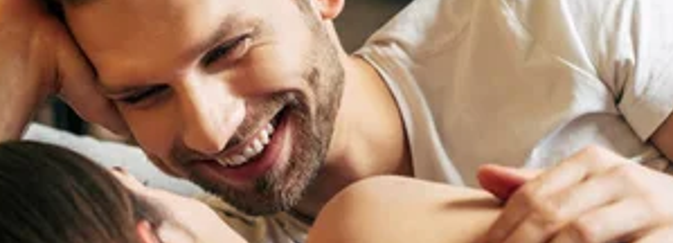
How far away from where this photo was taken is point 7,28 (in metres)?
1.60

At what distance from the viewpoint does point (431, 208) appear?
1.15 meters

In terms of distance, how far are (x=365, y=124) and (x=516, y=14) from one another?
0.19 meters

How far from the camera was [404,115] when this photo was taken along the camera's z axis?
165 centimetres

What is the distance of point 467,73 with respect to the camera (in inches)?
63.6

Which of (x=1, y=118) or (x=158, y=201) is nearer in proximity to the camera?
(x=158, y=201)

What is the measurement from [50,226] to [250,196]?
481 millimetres

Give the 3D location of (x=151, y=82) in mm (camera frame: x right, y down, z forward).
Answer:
(-166, -35, 1445)

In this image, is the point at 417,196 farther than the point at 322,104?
No

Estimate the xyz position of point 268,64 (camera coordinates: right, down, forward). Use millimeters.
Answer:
(-62, -53, 1480)

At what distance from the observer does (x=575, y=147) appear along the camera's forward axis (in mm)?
1572

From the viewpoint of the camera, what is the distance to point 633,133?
1562 mm

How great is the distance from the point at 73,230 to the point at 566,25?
2.11ft

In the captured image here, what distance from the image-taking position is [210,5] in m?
1.46

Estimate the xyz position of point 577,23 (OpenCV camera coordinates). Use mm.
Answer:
(236, -96, 1557)

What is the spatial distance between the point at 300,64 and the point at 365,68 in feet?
0.63

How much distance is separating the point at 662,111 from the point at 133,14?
50cm

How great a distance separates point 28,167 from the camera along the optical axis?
112cm

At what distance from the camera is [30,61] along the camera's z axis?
1587mm

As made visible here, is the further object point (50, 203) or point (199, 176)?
point (199, 176)

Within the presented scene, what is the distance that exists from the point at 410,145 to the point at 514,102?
4.9 inches
